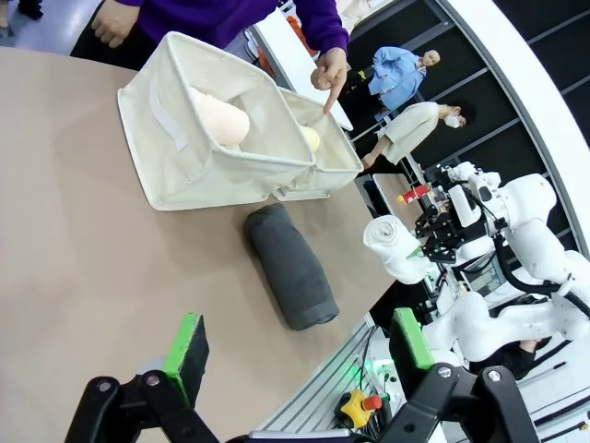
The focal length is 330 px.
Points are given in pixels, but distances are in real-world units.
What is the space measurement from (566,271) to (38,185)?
880mm

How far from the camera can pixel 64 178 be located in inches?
12.65

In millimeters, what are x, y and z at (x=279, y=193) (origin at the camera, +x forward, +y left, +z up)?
(689, 30, 70)

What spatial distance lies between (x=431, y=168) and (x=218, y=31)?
12.640ft

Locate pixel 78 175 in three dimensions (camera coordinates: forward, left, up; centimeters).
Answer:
(34.0, 25.9, 6.1)

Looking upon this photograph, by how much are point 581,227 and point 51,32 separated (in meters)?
5.164

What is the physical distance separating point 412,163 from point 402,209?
6.415ft

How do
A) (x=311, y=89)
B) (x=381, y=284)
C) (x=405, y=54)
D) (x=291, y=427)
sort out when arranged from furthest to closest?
(x=405, y=54) > (x=311, y=89) > (x=381, y=284) > (x=291, y=427)

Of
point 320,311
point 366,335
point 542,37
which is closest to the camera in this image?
point 320,311

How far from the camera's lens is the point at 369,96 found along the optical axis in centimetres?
272.9

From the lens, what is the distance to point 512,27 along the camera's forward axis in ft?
9.923

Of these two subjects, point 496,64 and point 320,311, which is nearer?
point 320,311

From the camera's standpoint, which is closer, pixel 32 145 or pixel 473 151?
pixel 32 145

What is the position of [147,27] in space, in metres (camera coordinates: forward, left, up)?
(0.579, 0.317, 0.429)

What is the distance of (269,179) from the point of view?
0.553 metres

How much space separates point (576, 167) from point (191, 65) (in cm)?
436.2

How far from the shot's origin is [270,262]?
0.518 metres

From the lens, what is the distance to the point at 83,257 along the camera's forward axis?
30.6 cm

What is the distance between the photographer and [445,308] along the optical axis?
1.999 m

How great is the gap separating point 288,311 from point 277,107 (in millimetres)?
377

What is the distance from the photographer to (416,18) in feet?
12.124

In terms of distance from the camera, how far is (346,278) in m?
0.780

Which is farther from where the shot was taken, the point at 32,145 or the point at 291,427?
the point at 291,427
